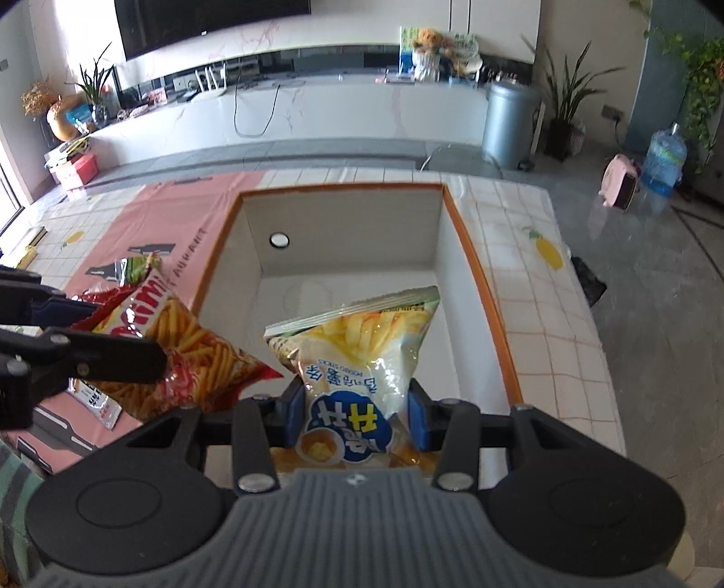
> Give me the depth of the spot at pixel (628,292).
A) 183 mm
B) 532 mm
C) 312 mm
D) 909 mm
D
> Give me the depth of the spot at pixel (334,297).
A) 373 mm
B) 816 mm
A
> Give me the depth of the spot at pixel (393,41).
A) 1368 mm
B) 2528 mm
A
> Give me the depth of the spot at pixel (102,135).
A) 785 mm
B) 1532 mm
B
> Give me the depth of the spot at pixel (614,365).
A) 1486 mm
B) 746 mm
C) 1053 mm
B
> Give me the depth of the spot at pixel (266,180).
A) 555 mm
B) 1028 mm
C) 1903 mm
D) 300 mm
A
